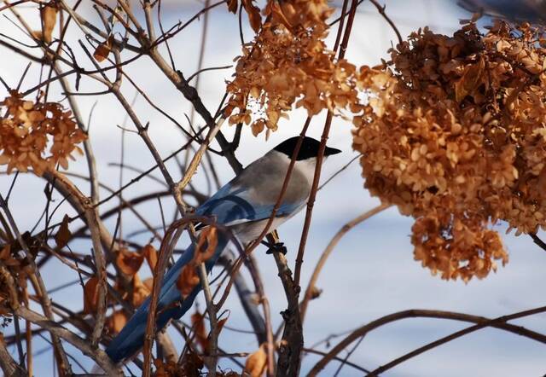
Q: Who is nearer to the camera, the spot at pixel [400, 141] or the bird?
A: The spot at pixel [400, 141] is nearer the lens.
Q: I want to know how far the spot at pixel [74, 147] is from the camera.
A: Roughly 83.5 cm from the viewpoint.
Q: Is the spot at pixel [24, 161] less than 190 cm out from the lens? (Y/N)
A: Y
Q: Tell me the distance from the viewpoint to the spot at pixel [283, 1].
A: The spot at pixel [283, 1] sits about 78.7 cm away.
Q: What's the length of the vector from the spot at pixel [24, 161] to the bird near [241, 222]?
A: Approximately 34.6 cm.
